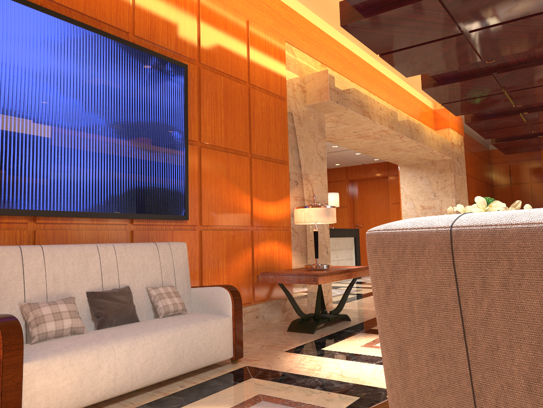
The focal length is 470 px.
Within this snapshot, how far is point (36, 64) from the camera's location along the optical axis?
3.20 m

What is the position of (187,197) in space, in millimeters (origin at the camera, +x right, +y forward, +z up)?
(-756, 4252, -110)

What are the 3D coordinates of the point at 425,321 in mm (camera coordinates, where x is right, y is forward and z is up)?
(266, 816, -236)

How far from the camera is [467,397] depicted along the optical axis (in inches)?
30.0

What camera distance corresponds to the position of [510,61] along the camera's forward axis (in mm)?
6741

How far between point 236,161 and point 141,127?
130cm

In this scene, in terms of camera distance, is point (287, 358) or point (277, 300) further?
point (277, 300)

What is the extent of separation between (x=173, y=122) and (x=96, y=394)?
7.69 ft

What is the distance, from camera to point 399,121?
8.36 m

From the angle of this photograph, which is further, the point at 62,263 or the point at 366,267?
the point at 366,267

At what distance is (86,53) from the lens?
11.6 ft

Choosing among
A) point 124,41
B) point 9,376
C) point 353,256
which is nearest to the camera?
point 9,376

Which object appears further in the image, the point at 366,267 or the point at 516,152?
the point at 516,152

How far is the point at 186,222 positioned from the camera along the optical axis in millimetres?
4293

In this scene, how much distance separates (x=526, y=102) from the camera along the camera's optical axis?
8486 millimetres

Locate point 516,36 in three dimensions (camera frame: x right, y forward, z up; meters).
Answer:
(2.95, 5.66, 1.78)

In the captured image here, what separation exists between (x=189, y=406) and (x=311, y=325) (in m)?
2.23

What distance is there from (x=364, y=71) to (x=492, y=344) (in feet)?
25.7

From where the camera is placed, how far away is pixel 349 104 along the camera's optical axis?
667 cm

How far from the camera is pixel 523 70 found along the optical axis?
685cm

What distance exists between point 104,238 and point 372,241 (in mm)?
3060

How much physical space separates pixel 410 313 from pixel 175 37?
405 centimetres

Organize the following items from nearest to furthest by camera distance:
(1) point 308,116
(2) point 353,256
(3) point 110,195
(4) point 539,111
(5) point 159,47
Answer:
1. (3) point 110,195
2. (5) point 159,47
3. (1) point 308,116
4. (4) point 539,111
5. (2) point 353,256
